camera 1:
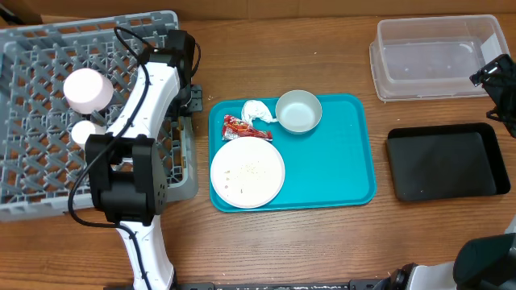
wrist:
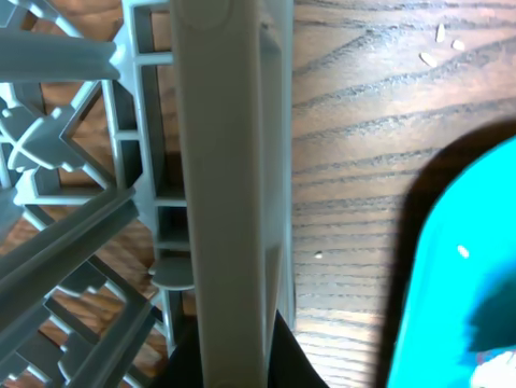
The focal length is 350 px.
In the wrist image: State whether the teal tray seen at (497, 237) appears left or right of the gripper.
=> right
